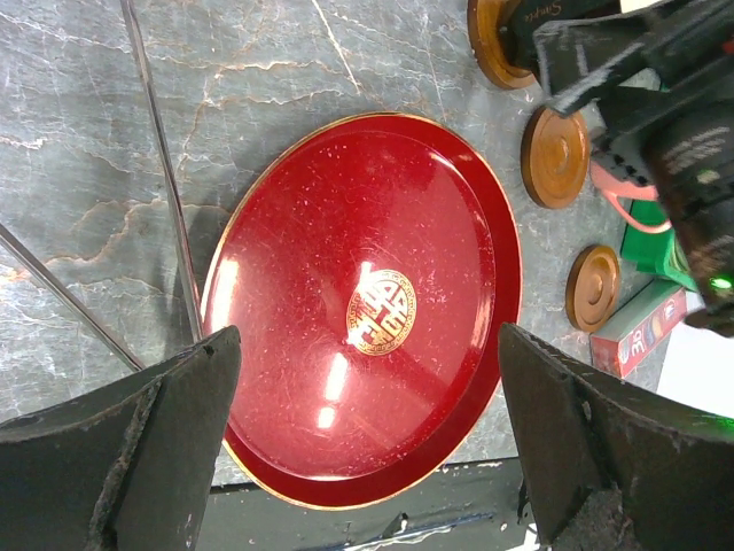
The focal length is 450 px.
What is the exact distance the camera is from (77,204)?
233 millimetres

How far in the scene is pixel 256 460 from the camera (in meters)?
0.304

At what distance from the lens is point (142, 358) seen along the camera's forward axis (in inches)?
10.40

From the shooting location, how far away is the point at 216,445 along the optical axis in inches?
4.96

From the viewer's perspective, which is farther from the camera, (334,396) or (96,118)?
(334,396)

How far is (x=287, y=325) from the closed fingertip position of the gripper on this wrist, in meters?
0.175

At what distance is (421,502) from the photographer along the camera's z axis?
1.416 ft

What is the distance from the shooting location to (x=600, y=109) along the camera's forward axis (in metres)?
0.353

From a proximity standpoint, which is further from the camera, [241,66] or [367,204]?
[367,204]

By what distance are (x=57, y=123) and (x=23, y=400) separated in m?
0.144

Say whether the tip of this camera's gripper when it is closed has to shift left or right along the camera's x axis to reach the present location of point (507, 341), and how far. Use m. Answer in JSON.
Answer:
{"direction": "right", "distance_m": 0.043}

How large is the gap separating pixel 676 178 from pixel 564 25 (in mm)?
121

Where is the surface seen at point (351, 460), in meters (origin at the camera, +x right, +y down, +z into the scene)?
(-0.018, 0.151, 0.367)

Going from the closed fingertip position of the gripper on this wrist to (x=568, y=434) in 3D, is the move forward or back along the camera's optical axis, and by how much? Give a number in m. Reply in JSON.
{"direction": "back", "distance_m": 0.054}

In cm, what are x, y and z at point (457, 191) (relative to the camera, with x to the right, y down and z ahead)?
(7.3, -7.5, 39.2)

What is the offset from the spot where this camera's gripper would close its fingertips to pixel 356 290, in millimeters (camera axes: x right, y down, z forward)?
(-12, -9, 195)

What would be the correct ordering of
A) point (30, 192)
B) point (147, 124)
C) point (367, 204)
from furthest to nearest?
point (367, 204)
point (147, 124)
point (30, 192)

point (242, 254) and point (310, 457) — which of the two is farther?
point (310, 457)

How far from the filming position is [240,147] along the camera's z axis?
27.9 cm

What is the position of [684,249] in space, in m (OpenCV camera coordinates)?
(0.167, -0.015, 0.239)

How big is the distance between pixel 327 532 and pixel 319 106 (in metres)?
0.331

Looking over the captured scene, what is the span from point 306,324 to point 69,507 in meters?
0.258

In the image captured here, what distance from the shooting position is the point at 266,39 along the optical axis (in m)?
0.278

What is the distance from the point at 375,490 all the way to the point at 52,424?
1.099 ft

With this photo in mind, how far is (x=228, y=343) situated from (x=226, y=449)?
16.8 centimetres

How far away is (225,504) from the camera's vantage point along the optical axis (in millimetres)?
308

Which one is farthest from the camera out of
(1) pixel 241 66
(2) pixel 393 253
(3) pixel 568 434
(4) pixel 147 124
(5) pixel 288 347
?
(2) pixel 393 253
